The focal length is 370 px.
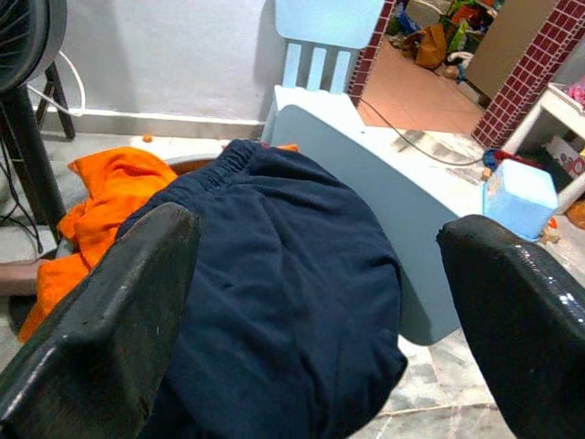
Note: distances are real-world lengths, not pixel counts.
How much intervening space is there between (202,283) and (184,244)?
0.186m

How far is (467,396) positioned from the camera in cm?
94.9

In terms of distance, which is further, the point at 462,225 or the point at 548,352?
the point at 462,225

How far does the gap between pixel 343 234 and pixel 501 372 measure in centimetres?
33.5

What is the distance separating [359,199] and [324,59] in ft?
3.313

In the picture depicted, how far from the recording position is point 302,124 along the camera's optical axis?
0.518 meters

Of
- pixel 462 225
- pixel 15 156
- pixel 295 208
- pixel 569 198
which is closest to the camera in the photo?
pixel 462 225

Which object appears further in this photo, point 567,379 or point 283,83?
point 283,83

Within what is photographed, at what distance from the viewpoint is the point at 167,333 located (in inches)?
3.19

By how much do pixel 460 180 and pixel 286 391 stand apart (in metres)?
1.607

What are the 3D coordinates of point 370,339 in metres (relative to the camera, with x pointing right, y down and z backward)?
(0.069, 0.110, -0.326)

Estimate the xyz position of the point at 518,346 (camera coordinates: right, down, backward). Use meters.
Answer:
(0.043, 0.025, -0.070)

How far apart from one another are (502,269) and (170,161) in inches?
17.05

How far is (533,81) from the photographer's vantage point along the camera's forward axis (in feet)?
5.487

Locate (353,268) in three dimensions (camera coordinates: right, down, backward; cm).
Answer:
(6.2, 5.4, -38.0)

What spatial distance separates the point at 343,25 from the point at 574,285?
134.8 cm

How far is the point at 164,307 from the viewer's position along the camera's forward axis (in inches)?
3.03

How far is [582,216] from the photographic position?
158.2 cm

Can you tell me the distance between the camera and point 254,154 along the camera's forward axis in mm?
450

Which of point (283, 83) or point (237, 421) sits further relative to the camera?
point (283, 83)

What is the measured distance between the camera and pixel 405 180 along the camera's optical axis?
0.434 metres

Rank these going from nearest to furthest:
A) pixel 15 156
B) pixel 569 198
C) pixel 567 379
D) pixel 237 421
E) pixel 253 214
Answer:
pixel 567 379, pixel 237 421, pixel 253 214, pixel 15 156, pixel 569 198

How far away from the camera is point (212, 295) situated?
260mm
